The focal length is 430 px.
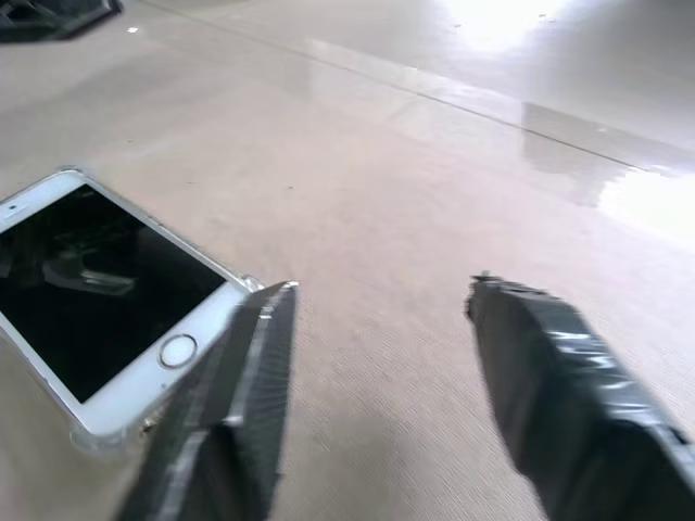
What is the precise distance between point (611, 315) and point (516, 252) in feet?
0.116

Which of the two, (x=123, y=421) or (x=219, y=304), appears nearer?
(x=123, y=421)

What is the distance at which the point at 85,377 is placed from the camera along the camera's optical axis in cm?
11.6

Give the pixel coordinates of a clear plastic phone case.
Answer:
[87,437]

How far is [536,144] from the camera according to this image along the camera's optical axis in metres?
0.193

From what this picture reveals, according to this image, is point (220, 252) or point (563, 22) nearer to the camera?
point (220, 252)

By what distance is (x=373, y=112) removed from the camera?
0.217m

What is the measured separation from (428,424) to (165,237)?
108 mm

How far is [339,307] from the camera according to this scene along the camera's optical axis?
0.454 ft

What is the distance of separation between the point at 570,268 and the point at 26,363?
0.170m

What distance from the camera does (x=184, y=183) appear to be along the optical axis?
188 millimetres

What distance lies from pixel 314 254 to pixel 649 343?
10.7cm

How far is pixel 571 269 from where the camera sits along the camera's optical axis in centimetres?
14.3

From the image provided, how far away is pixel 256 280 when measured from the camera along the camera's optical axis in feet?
0.481

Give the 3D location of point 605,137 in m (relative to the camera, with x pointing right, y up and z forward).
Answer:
(0.120, 0.056, 0.194)

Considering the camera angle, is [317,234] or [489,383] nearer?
[489,383]

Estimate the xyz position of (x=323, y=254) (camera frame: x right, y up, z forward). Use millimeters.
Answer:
(-7, 2, 155)

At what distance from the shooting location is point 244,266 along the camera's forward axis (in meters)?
0.155
